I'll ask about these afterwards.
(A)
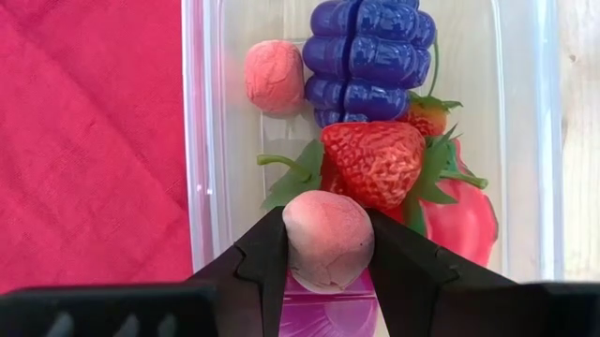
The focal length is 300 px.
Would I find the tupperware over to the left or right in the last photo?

right

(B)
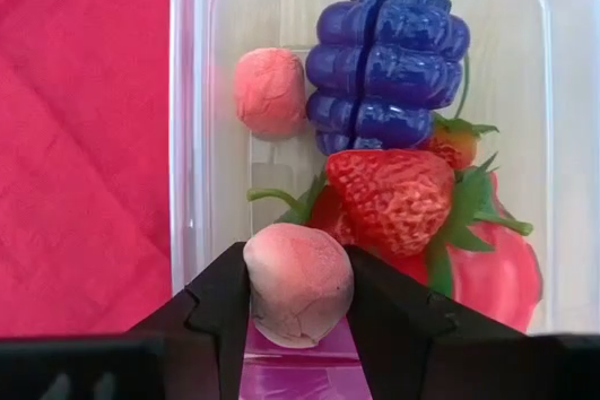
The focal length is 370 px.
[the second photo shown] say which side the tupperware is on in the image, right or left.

right

